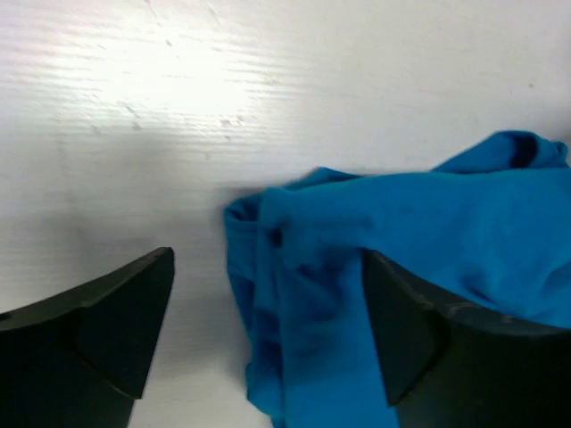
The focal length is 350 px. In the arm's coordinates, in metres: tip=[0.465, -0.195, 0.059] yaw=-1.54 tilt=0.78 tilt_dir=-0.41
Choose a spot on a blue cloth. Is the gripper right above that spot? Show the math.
Blue cloth: at (476, 225)
Where the gripper would land: (266, 256)
Gap right in the picture: about 0.091 m
Gap up in the picture: about 0.011 m
Picture right, in the arm's axes = (cos(yaw), sin(yaw)) = (cos(-1.54), sin(-1.54)) = (0.031, -1.000)
Picture up, in the arm's axes = (-sin(yaw), cos(yaw)) = (1.000, 0.031)
Move = gap right * picture right + gap up * picture up = 0.091 * (0.031, -1.000) + 0.011 * (1.000, 0.031) = (0.014, -0.091) m
Goal = tip + move = (0.465, -0.195) + (0.014, -0.091) = (0.479, -0.286) m
Distance to move = sqrt(0.014^2 + (-0.091)^2) = 0.092 m
Lined up (within 0.02 m)? 0.092 >= 0.02, so no
